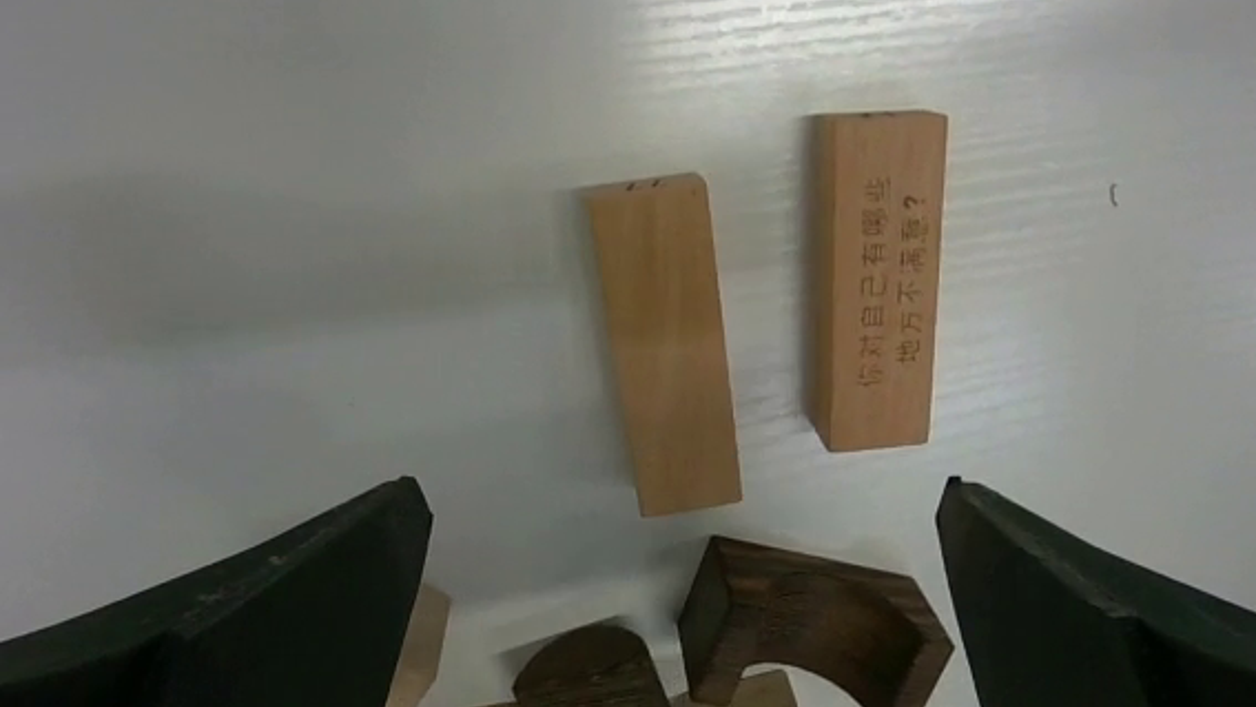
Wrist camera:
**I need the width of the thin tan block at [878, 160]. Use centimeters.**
2.6

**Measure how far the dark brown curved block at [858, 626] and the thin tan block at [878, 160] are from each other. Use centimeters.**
11.7

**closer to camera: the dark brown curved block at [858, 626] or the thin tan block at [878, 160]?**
thin tan block

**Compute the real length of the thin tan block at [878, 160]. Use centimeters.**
7.4

